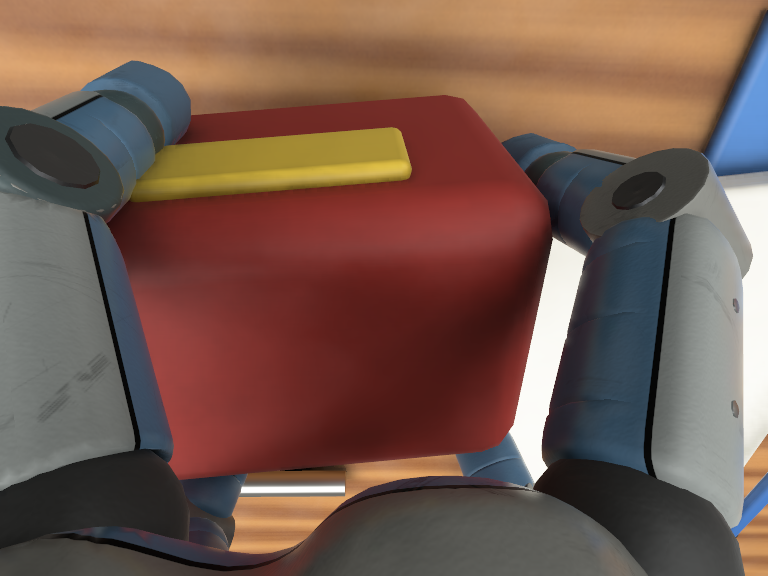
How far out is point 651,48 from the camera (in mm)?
193

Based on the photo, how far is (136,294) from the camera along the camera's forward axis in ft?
0.281

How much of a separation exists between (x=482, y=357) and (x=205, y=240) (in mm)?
67

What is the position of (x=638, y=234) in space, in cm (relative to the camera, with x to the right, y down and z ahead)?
(4.0, -0.8, 6.7)

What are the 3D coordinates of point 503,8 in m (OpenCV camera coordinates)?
(0.051, -0.119, 0.184)

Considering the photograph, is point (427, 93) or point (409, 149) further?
point (427, 93)

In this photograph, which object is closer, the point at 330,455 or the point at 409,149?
the point at 409,149

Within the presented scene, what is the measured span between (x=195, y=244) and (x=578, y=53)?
19.2 cm

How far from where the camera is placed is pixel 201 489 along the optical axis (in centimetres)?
13.3

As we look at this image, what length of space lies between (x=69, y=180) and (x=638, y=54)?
0.740ft

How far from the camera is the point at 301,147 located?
0.322 ft

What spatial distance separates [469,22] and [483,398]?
16.1cm

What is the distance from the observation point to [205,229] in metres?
0.084

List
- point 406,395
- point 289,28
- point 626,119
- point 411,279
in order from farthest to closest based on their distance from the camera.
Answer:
point 626,119 > point 289,28 > point 406,395 > point 411,279

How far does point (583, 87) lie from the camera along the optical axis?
202 mm

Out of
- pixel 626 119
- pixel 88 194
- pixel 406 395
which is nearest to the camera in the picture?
pixel 88 194

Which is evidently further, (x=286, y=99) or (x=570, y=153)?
(x=286, y=99)

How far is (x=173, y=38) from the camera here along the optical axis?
18.7cm

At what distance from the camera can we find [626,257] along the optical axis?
0.066 m

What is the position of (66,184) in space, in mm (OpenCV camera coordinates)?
(-48, -16, 65)

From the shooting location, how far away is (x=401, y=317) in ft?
0.308

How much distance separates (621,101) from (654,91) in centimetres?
1.5

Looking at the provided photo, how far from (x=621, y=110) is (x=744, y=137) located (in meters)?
0.060
